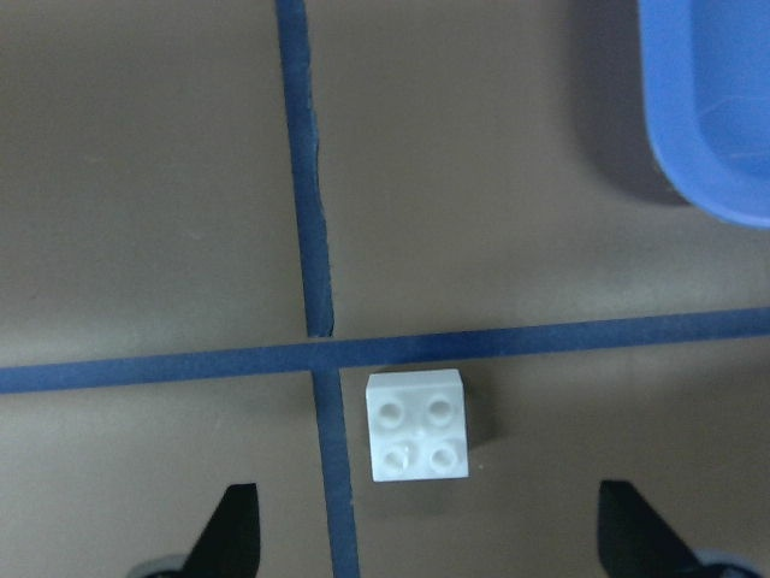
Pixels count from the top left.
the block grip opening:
1.2 inches
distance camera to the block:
7.2 inches
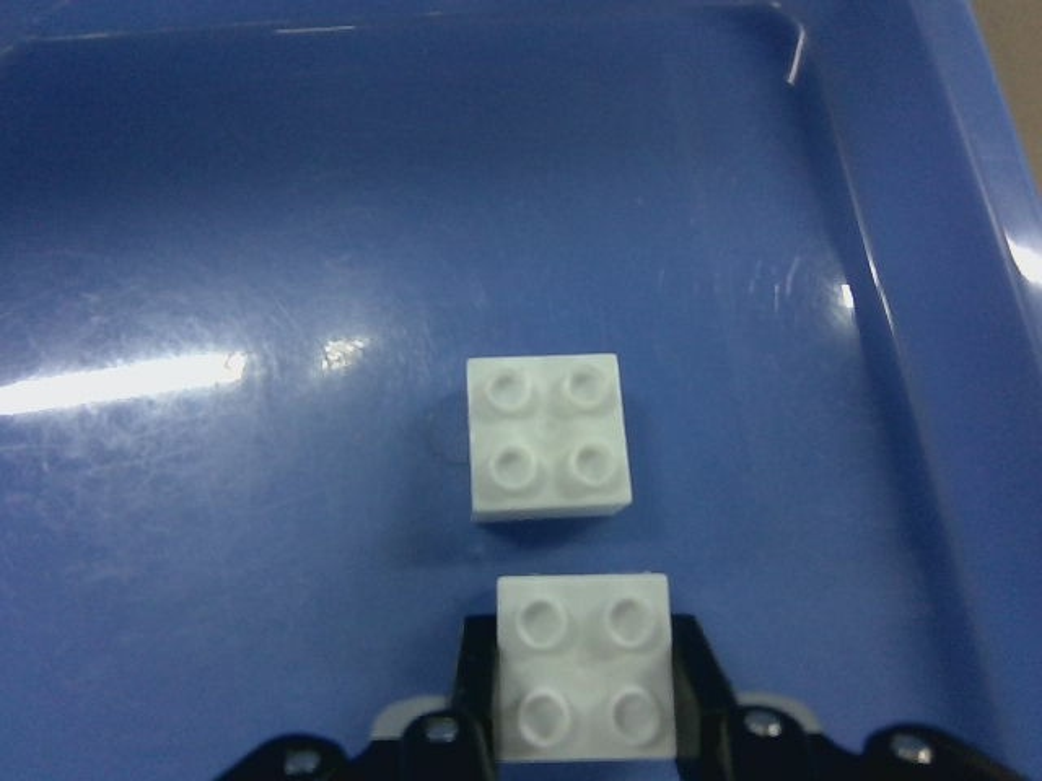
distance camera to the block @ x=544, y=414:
6.1 inches
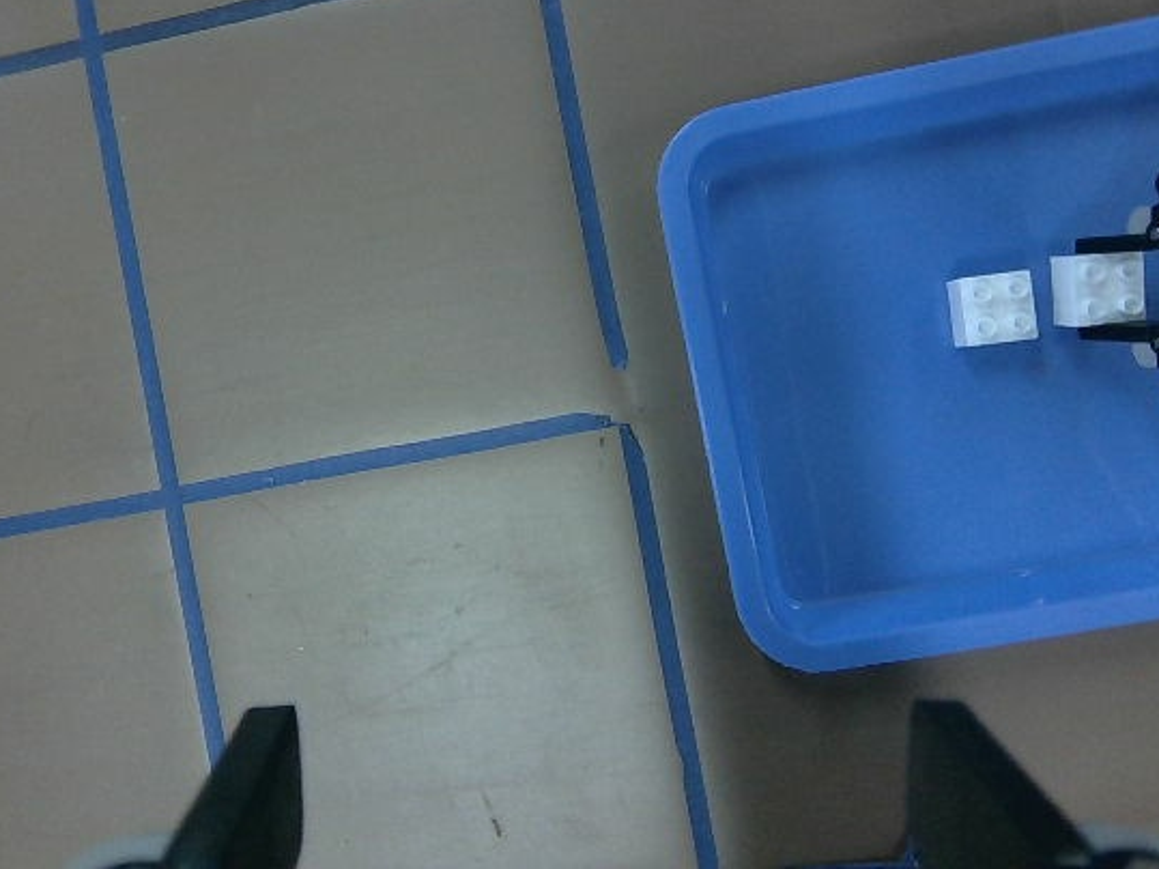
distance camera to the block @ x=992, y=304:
18.2 inches
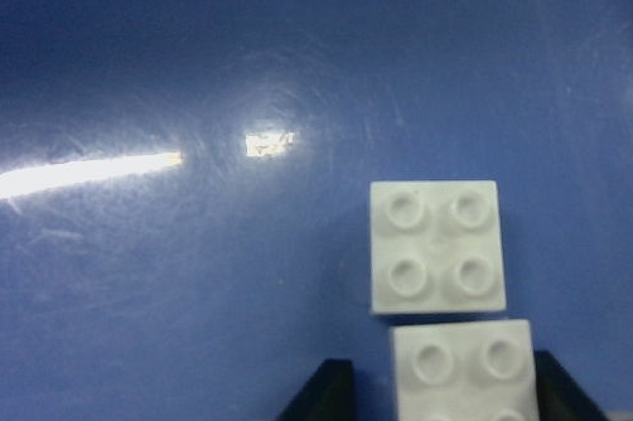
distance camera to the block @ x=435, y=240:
5.6 inches
